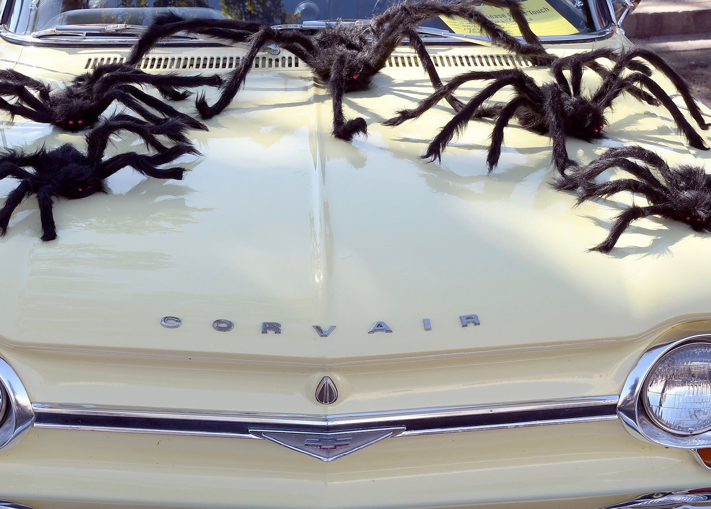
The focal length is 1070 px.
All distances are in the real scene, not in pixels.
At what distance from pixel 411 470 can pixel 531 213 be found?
59 cm

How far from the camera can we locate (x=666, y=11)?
8306 millimetres

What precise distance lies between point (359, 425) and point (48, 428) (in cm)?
58

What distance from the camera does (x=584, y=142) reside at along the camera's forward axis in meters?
2.65

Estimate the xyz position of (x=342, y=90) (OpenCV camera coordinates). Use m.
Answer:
(-0.03, -0.42, 2.74)

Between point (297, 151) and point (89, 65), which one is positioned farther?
point (89, 65)

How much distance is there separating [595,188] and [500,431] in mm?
598

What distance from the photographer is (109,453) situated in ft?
6.57

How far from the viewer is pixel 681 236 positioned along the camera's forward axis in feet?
7.16

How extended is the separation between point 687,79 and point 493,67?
4.60 metres

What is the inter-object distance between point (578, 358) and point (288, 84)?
1304 mm

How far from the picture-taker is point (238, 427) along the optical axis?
6.38 ft

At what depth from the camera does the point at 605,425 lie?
2043 mm

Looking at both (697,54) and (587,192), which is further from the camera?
(697,54)

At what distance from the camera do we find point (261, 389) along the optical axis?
195 centimetres

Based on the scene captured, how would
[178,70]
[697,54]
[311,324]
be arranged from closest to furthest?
[311,324], [178,70], [697,54]

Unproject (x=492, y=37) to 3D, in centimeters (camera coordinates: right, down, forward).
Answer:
(39, -61, 305)

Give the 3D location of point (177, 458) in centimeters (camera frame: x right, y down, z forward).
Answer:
(-33, 38, 200)

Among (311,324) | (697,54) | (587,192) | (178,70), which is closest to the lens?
(311,324)

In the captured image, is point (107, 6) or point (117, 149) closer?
point (117, 149)

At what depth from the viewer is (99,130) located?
8.03 ft

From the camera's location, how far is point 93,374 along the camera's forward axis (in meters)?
1.96

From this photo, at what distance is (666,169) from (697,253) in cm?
33
